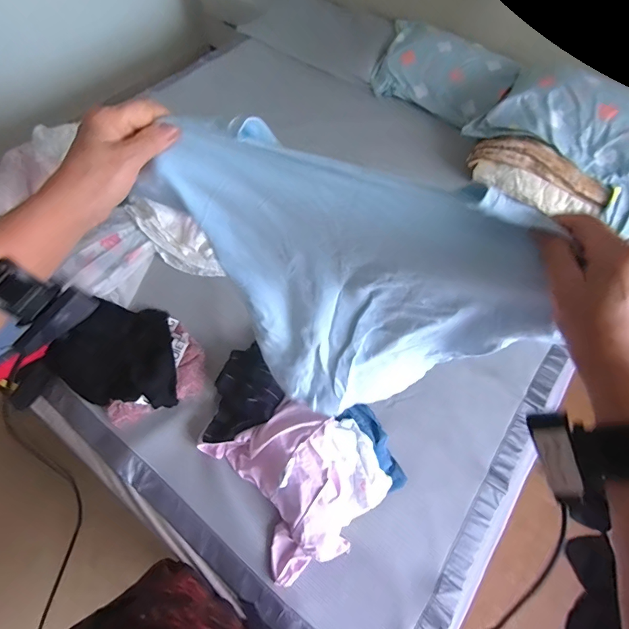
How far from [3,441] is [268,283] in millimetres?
1060

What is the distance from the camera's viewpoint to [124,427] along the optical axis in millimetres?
916

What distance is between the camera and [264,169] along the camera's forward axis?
0.350 meters

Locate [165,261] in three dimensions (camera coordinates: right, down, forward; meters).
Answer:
(-0.444, -0.157, 1.151)

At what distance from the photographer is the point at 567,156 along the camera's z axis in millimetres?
1257

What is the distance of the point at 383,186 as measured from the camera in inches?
13.19

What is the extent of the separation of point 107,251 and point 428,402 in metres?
0.968

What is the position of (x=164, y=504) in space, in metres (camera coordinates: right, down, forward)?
(-0.331, 0.419, 0.855)

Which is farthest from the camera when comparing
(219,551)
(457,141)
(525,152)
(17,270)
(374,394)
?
(457,141)

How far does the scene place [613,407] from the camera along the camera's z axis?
0.274 meters

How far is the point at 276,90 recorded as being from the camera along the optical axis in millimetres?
1577

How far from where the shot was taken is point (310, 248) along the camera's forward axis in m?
0.441

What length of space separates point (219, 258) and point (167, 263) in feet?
2.464

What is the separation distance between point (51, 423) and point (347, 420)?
0.720 metres

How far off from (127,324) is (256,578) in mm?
654

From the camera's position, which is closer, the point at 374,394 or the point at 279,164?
the point at 279,164

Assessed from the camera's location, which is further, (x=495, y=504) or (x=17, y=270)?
(x=495, y=504)

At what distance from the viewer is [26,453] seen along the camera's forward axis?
1.115 metres

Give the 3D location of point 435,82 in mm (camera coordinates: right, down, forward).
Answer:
(485, -927, 1550)

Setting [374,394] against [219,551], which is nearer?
[374,394]

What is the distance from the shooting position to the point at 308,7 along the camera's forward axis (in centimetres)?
174.8

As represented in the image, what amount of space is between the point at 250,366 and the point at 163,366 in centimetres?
24.8

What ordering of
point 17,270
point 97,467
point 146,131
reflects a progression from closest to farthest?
point 17,270 → point 146,131 → point 97,467
